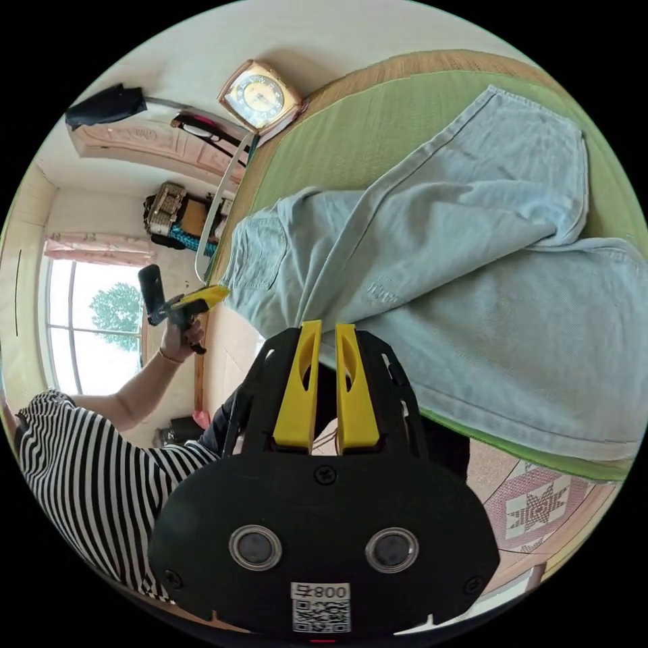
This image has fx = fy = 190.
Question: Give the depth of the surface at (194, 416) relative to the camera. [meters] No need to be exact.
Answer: 2.01 meters

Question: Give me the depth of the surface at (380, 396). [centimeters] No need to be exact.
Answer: 7 centimeters

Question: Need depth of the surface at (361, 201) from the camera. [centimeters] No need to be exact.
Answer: 17 centimeters

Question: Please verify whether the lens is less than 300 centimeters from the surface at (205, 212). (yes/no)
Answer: yes

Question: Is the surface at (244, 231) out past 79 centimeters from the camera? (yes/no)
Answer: no

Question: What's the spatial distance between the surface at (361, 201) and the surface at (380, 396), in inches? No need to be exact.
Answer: 7 inches

